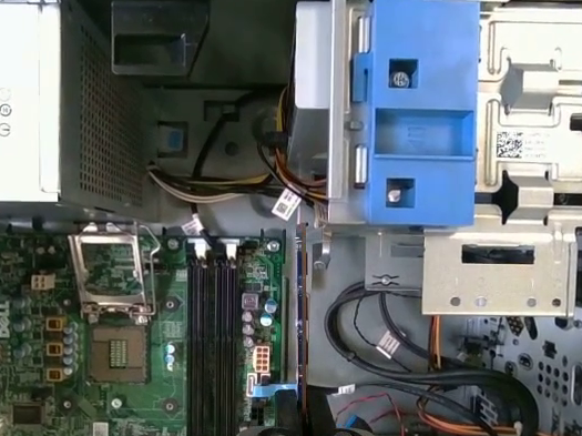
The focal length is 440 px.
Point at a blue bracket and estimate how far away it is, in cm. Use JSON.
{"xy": [417, 74], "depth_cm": 15.8}
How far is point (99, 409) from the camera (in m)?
0.319
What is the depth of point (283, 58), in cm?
24.6
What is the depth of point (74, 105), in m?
0.182
